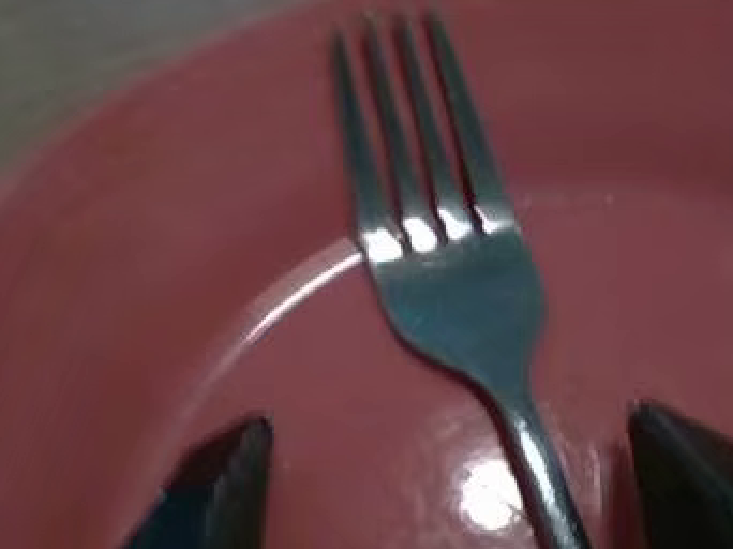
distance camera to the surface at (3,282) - 11.4 cm
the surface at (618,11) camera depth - 13.1 cm
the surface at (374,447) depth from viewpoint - 11.4 cm
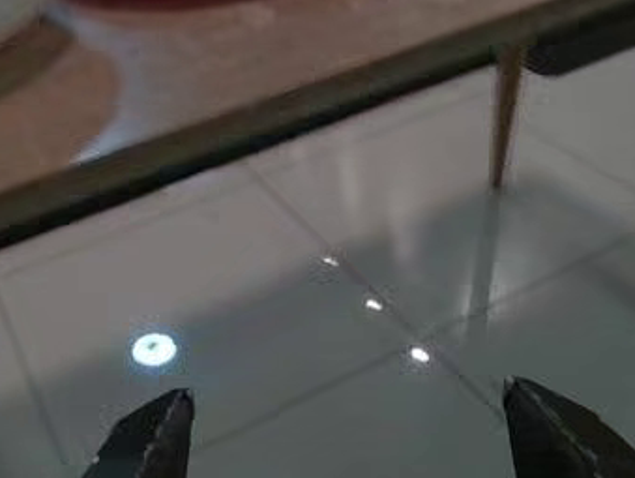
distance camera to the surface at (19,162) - 25.3 cm
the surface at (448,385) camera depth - 104.4 cm
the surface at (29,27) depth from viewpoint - 33.3 cm
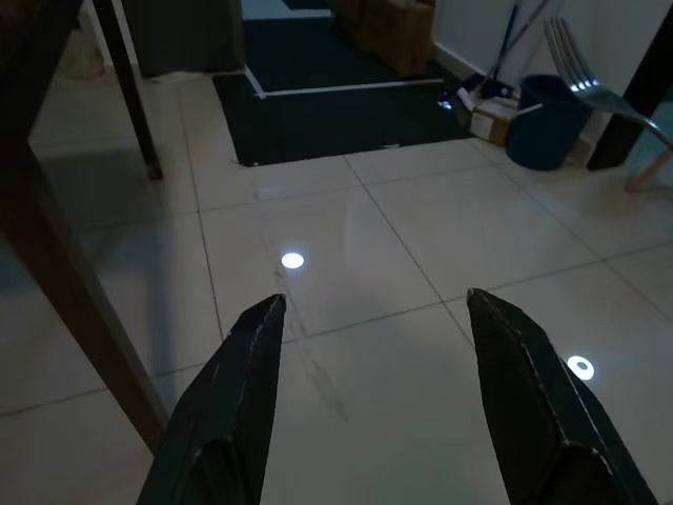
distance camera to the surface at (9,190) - 35.9 cm
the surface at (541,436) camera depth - 7.2 cm
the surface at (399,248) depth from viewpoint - 122.2 cm
